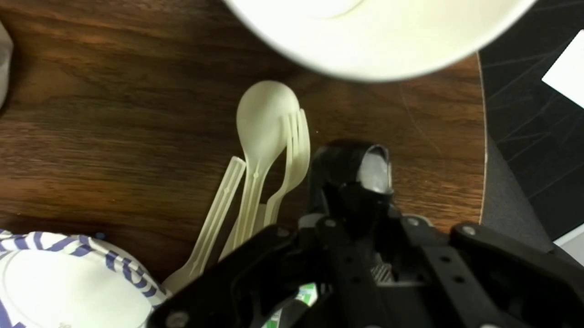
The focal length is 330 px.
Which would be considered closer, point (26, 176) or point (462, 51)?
point (462, 51)

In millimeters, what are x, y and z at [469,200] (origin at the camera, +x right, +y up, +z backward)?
(119, -24, -229)

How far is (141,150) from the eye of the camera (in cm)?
20.7

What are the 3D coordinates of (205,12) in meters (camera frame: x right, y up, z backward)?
(-0.047, 0.081, -0.178)

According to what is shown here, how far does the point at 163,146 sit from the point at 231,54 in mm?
71

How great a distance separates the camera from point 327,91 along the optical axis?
197 millimetres

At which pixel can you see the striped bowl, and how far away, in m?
(69, 284), 0.244 m

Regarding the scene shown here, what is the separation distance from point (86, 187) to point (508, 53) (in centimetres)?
123.5

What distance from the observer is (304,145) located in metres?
0.21

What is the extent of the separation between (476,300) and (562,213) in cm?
160.2

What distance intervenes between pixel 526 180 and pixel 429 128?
1.31 metres

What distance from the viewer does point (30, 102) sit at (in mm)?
192

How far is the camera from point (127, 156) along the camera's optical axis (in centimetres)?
20.9

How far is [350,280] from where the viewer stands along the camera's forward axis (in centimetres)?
8.9

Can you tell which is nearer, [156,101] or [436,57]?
[436,57]

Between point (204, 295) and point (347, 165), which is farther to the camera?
point (347, 165)

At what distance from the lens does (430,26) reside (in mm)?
103

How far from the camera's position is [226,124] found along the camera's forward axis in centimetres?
20.3
